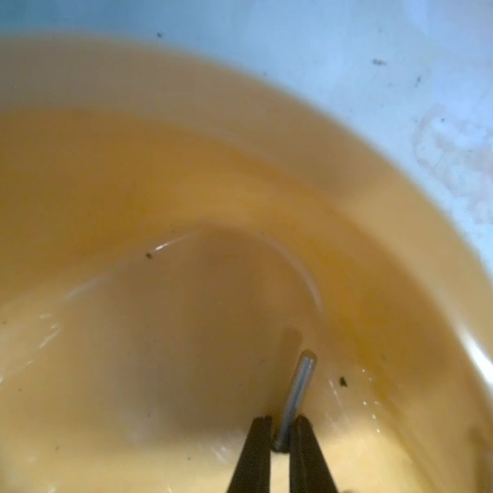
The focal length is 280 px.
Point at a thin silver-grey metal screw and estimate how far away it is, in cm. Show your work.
Location: (300, 383)
Edges: (278, 451), (310, 350)
Span in pixels = sqrt((310 - 278)**2 + (451 - 350)**2) = 106 px
True span ~ 3.6 cm
Depth = focal length * true span / span in pixels = 280 * 3.6 / 106 = 9.5 cm
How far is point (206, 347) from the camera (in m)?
0.093
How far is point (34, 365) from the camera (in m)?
0.093
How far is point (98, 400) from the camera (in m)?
0.095
